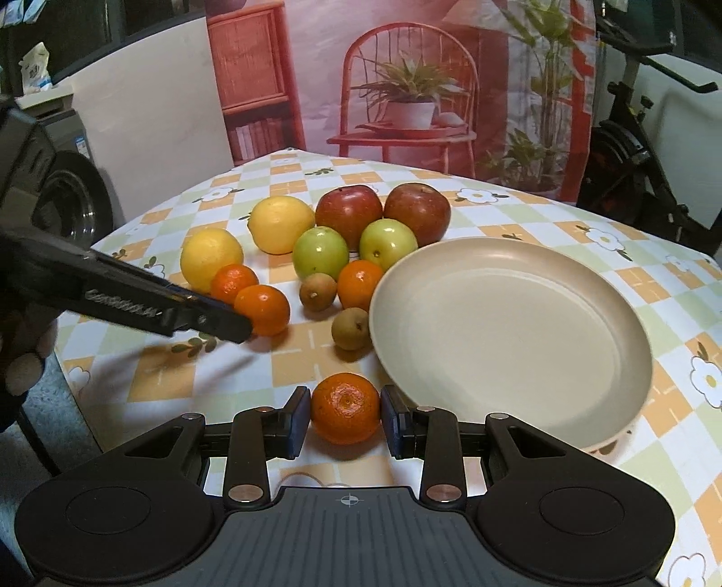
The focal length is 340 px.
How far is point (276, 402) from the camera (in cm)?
19.5
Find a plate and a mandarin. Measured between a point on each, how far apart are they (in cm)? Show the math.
Plate: pixel (622, 407), depth ≈ 14.5 cm
Mandarin: pixel (345, 408), depth ≈ 13.8 cm
Offset across the image ≈ 16.6 cm
Depth offset = 14.5 - 13.8 = 0.7 cm
Total distance = sqrt(offset across the image^2 + depth offset^2) = sqrt(16.6^2 + 0.7^2) = 16.6 cm
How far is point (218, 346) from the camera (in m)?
0.235
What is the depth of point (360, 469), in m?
0.158
